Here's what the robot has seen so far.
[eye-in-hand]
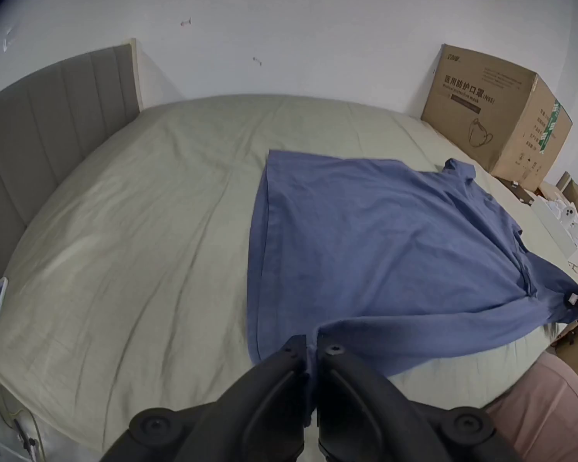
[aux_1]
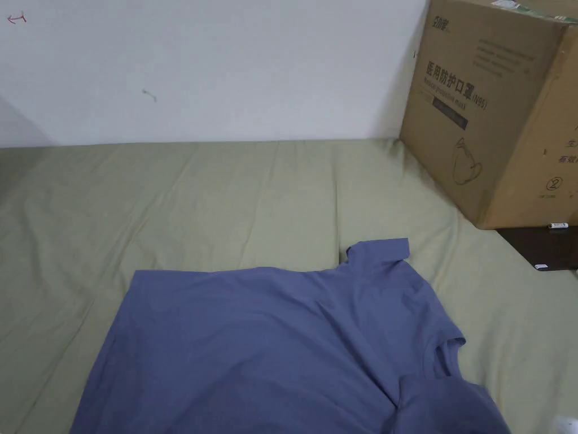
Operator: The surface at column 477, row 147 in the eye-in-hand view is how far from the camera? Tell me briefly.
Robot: Close to 26.3 inches.
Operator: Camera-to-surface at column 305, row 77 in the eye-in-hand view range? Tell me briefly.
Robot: About 35.2 inches.
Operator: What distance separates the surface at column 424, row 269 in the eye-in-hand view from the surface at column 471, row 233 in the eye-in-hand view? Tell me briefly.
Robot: Somewhere around 6.6 inches.
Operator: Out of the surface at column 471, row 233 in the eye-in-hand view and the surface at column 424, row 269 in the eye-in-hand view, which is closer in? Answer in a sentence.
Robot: The nearer one is the surface at column 424, row 269 in the eye-in-hand view.
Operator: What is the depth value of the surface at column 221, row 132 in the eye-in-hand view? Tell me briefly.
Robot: Depth: 21.1 inches.
